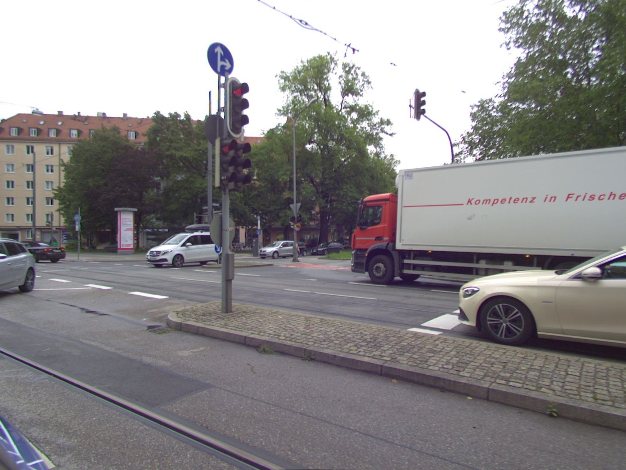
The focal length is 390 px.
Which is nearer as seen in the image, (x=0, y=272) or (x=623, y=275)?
(x=623, y=275)

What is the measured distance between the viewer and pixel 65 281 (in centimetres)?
1384

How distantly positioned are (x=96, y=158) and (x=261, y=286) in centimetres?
3708

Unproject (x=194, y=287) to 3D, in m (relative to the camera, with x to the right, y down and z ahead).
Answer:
(-3.56, 1.54, 11.72)

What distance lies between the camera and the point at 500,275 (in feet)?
19.4

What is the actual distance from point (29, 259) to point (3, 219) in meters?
69.0

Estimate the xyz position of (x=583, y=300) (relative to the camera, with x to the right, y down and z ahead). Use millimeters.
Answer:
(3344, 792, 4821)

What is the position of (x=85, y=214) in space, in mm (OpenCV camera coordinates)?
(-23822, -2084, 40948)

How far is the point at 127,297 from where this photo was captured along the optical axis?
32.3 ft

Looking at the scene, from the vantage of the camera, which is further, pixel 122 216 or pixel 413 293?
pixel 122 216

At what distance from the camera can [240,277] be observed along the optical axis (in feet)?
50.5

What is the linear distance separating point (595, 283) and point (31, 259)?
45.3 feet

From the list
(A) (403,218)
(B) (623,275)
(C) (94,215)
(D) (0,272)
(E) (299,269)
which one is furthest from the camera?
(C) (94,215)

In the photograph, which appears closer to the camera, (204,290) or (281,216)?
(204,290)

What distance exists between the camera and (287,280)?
14.0 metres

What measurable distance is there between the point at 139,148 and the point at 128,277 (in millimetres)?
29238

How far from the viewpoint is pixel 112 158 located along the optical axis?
1607 inches

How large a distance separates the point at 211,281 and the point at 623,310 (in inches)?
438

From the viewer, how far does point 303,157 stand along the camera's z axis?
48714 millimetres

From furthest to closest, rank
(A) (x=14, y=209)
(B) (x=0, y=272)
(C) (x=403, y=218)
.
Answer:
(A) (x=14, y=209) > (C) (x=403, y=218) > (B) (x=0, y=272)

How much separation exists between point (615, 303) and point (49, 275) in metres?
18.3

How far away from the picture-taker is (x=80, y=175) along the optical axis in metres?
41.2

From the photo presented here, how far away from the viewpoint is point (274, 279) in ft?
47.4
